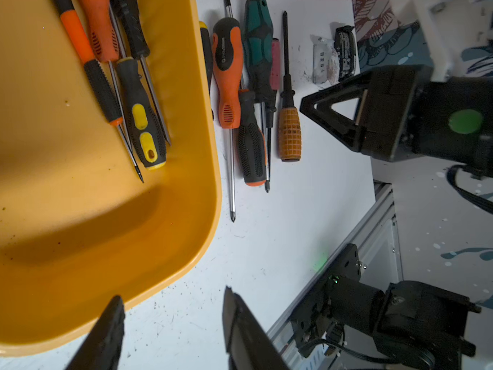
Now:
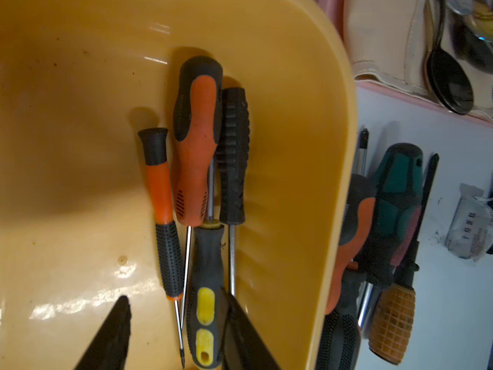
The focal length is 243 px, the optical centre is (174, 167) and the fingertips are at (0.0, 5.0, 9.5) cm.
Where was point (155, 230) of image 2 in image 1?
[84, 71]
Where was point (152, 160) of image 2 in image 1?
[62, 7]
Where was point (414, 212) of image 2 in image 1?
[272, 41]
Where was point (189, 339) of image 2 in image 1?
[136, 147]
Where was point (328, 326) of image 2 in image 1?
[242, 137]
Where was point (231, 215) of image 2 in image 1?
[138, 46]
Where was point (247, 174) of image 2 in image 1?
[141, 16]
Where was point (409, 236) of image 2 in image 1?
[281, 69]
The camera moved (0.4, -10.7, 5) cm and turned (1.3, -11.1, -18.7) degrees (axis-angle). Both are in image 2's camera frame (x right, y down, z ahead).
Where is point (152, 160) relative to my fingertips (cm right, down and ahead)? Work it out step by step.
Same point in image 1: (62, 7)
Lens distortion: small, but non-square pixels can throw off triangulation
Estimated depth ≈ 12.6 cm
Right of the camera = (x - centre x) × depth / focal length = (152 - 174) × 12.6 / 243 = -1.1 cm
Down from the camera = (y - centre y) × depth / focal length = (160 - 167) × 12.6 / 243 = -0.4 cm
From the fingertips = (right, down, depth) - fingertips = (-1.1, -0.4, 12.6) - (0.0, 5.0, 9.5) = (-1.1, -5.4, 3.1) cm
Is that point where the fingertips would close? no
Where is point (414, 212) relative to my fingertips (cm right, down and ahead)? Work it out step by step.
Same point in image 1: (272, 41)
Lens distortion: small, but non-square pixels can throw off triangulation
Estimated depth ≈ 18.4 cm
Right of the camera ≈ 18.3 cm
Down from the camera ≈ 3.2 cm
From the fingertips = (right, down, depth) - fingertips = (18.3, 3.2, 18.4) - (0.0, 5.0, 9.5) = (18.3, -1.8, 8.9) cm
Is that point where the fingertips would close? no
